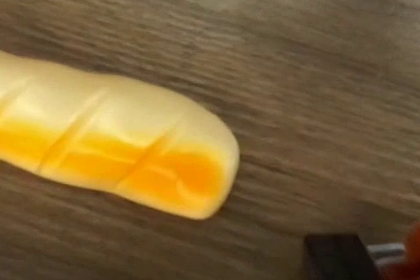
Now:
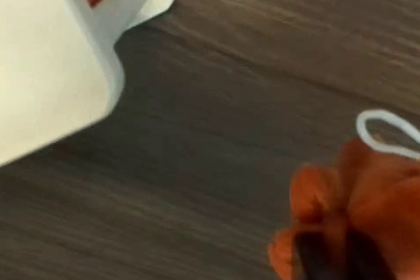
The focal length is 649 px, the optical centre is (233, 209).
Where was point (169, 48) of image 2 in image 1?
out of view
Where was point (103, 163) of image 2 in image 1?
out of view
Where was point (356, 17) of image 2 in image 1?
out of view
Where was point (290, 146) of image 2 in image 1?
out of view
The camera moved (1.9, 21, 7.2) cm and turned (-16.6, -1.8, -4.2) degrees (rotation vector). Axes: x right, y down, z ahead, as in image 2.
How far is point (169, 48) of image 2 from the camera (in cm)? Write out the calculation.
Match in image 1: out of view, so can't triangulate
Depth by eye ≈ 23.7 cm
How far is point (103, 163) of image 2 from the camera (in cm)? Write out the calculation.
Match in image 1: out of view, so can't triangulate
Depth by eye ≈ 26.2 cm
